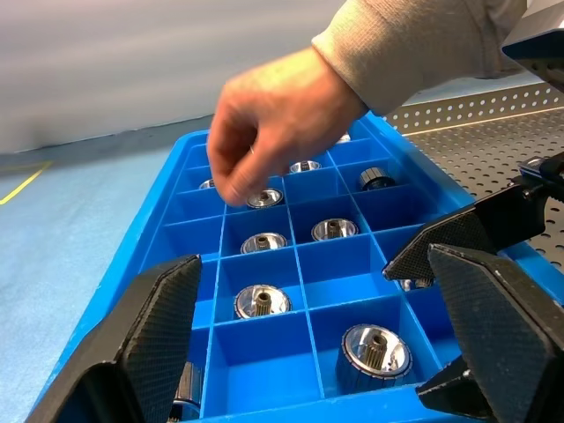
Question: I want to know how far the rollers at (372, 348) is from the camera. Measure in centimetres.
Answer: roughly 16.7 centimetres

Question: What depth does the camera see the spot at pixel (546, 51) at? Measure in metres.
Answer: roughly 0.113 metres

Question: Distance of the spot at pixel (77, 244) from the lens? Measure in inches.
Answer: roughly 13.3 inches

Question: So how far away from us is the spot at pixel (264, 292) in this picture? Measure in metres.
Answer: roughly 0.206 metres

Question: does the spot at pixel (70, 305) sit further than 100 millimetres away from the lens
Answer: yes

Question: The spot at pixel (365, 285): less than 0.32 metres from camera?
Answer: yes

